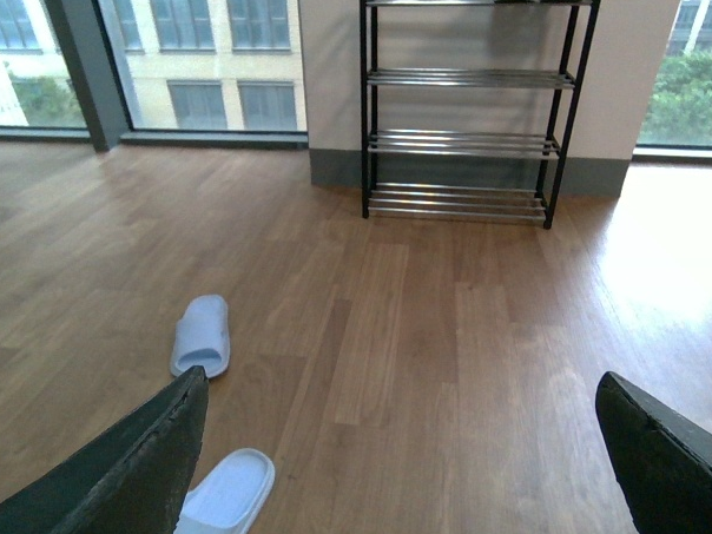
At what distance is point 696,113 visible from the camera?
1574 mm

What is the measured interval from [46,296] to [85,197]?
55.2 cm

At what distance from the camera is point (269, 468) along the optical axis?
64.7 centimetres

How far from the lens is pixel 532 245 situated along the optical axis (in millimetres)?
1201

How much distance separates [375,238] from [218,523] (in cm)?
79.5

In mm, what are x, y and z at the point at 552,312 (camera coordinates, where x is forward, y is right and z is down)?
(951, 403, 95)

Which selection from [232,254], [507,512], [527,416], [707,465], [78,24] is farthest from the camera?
[78,24]

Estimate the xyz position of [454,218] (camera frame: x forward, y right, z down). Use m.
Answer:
(1.340, 0.281, -0.137)

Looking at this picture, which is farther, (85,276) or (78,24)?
(78,24)

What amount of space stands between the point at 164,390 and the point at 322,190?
1.45 metres

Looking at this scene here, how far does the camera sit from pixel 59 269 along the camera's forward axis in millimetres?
1084

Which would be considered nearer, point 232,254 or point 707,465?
point 707,465

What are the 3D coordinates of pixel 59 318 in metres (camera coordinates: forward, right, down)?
(0.929, -0.586, 0.103)

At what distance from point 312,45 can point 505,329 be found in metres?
0.90

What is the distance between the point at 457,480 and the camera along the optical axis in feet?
2.06

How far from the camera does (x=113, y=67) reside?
1.80 metres

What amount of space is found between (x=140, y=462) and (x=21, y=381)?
2.965 ft

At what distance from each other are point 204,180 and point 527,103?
1033mm

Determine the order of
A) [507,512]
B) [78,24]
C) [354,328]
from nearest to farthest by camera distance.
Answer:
[507,512] < [354,328] < [78,24]

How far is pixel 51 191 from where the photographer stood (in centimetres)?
148.1

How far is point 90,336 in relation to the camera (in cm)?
88.5

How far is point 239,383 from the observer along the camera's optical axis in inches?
30.88

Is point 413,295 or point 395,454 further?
point 413,295
